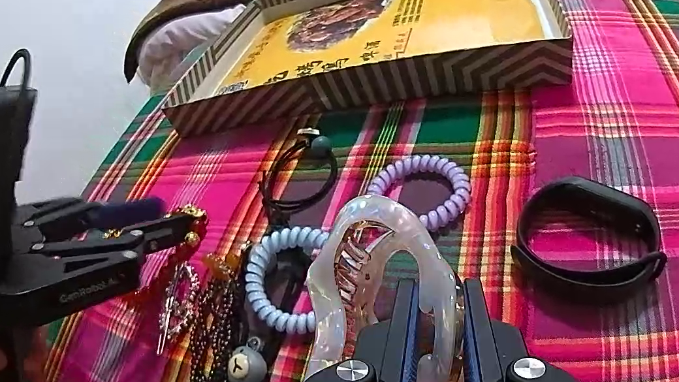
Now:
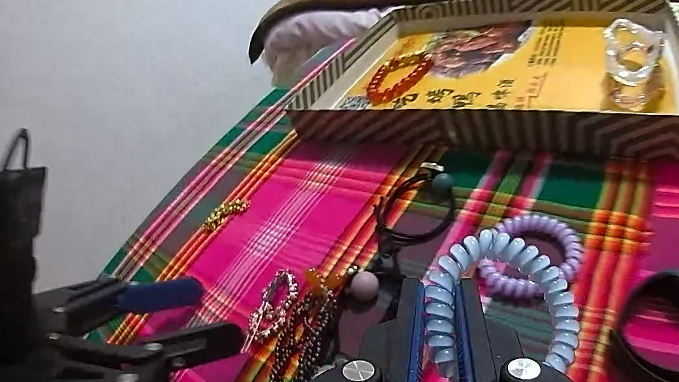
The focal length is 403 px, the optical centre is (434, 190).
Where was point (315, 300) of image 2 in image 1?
[217, 285]
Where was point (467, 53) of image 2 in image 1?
[332, 25]
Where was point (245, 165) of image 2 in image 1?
[132, 175]
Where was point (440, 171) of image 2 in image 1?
[317, 135]
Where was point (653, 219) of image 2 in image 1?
[535, 140]
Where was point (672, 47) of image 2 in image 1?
out of view
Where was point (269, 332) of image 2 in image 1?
[180, 328]
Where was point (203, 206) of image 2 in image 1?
hidden
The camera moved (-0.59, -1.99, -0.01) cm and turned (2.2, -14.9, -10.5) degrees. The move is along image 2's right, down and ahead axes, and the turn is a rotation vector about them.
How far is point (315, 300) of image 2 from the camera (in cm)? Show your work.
Match in image 1: (217, 285)
Lens distortion: too large to triangulate
Estimated depth ≈ 20.9 cm
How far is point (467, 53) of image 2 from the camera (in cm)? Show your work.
Match in image 1: (332, 25)
Lens distortion: too large to triangulate
Estimated depth ≈ 38.7 cm
